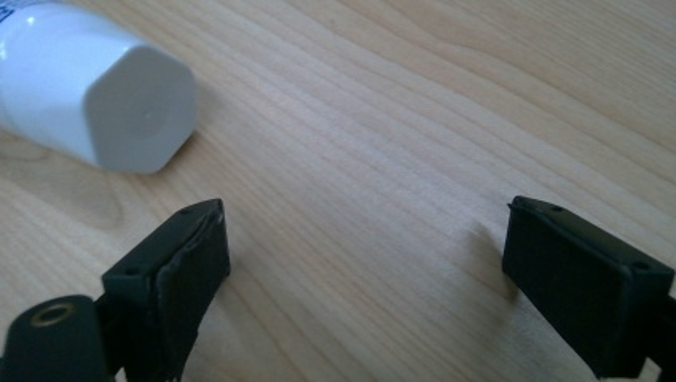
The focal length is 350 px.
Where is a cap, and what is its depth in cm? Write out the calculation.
Pixel: (141, 109)
Edges: (64, 151), (114, 22)
Span in the image = sqrt((114 - 64)^2 + (151 - 22)^2) = 138 px
Actual span ≈ 3.5 cm
Depth = focal length * actual span / span in the image = 350 * 3.5 / 138 = 8.9 cm
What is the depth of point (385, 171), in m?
0.114
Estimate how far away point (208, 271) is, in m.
0.075
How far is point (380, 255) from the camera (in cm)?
10.5
